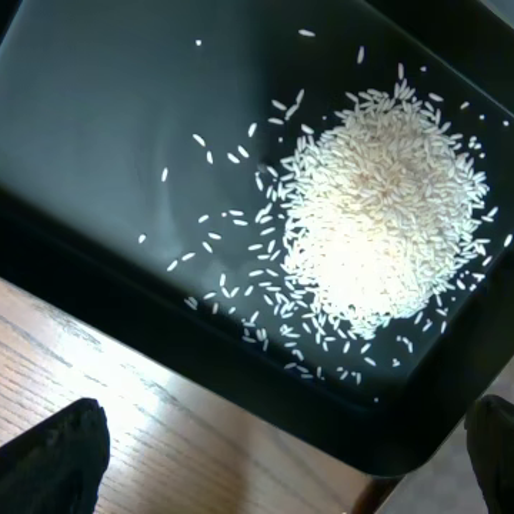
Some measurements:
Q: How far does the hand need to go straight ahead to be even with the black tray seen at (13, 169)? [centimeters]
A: 13.4 centimeters
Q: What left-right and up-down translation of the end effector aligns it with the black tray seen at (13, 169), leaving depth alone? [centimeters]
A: left 12.3 centimeters; up 1.6 centimeters
